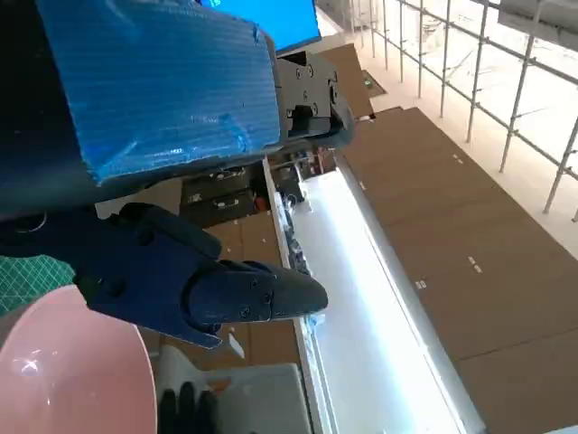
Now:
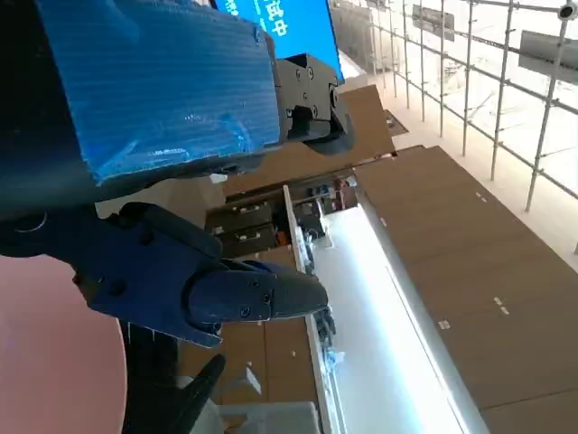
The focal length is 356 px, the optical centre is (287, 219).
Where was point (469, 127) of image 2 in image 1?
[447, 87]
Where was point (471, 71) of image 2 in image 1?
[451, 29]
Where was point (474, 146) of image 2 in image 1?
[452, 106]
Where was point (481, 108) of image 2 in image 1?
[460, 67]
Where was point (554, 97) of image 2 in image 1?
[531, 55]
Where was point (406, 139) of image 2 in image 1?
[384, 101]
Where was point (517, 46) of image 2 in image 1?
[498, 2]
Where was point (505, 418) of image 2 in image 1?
[475, 368]
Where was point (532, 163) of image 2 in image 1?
[507, 123]
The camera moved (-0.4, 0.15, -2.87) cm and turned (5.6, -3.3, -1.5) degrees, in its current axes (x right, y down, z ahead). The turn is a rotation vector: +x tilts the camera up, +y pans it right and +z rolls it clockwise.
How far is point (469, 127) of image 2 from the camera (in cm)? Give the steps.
Same point in image 1: (447, 87)
Lens distortion: small
With the camera's turn undone = (447, 87) rotated by (-5.6, 3.3, 1.5) degrees = (470, 127)
Shift in x = 470 − 469 = 1 px, too small to triangulate
Depth ≈ 407.3 cm
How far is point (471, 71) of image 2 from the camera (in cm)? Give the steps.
Same point in image 1: (451, 29)
Lens distortion: small
With the camera's turn undone = (451, 29) rotated by (-5.6, 3.3, 1.5) degrees = (473, 71)
Shift in x = 473 − 471 = 2 px, too small to triangulate
Depth ≈ 392.1 cm
